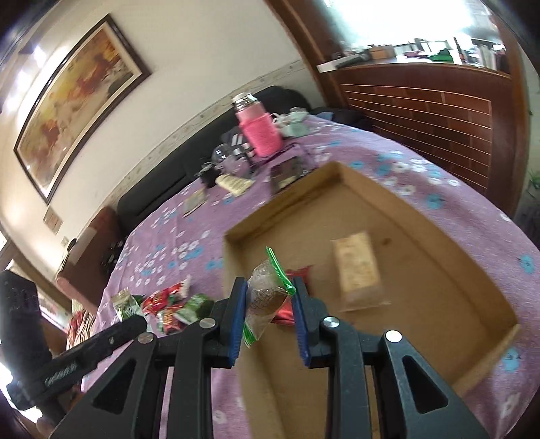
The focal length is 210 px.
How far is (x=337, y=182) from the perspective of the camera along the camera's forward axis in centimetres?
29.7

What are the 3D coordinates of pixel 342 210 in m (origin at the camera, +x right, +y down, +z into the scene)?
(0.097, -0.024, 0.261)

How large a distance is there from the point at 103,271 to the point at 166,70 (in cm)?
169.5

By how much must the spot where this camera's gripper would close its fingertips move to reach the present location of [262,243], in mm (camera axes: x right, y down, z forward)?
(-11, -15, 173)

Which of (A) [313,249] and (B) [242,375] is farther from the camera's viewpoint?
(A) [313,249]

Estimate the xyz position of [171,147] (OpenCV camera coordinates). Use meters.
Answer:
(-0.849, -0.708, 1.572)

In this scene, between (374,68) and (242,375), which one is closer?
(242,375)

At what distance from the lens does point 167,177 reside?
4.876 feet

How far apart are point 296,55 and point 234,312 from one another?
79.72 inches

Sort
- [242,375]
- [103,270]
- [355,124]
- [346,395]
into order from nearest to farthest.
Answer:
1. [346,395]
2. [242,375]
3. [355,124]
4. [103,270]

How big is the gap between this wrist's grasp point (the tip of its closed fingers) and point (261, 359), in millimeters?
107

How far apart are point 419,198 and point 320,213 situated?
0.137m

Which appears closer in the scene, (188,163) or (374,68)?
(374,68)

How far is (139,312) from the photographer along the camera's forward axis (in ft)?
0.483

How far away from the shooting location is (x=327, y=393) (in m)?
0.126

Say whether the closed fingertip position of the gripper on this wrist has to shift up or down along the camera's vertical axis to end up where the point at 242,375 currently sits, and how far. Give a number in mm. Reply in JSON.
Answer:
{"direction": "down", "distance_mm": 88}

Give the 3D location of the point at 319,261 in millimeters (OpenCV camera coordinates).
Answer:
(57, 37, 229)

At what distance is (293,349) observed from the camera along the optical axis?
17.2cm

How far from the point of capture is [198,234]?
43.0 centimetres

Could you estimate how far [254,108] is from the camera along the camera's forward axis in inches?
18.27

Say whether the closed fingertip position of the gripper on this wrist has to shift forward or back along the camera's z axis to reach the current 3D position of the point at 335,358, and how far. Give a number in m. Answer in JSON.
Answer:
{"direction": "back", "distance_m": 0.071}

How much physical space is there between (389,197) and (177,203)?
665mm

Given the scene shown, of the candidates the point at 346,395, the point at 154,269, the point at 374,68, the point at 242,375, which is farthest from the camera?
the point at 374,68

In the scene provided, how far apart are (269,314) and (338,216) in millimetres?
187

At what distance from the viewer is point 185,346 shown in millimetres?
63

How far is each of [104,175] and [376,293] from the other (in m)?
2.224

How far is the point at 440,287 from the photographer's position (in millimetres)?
131
